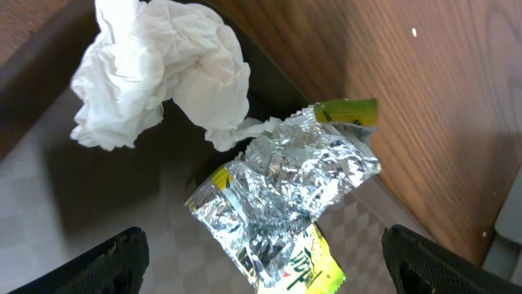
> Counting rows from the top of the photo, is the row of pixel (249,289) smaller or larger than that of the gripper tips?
larger
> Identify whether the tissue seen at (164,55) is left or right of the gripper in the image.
left
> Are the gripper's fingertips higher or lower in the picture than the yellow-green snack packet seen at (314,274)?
higher
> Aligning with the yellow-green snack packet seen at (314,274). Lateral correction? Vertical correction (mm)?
right: 33 mm, then down: 74 mm
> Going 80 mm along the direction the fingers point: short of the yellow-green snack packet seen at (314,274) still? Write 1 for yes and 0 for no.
0
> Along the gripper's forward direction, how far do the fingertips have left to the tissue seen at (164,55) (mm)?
around 19 mm
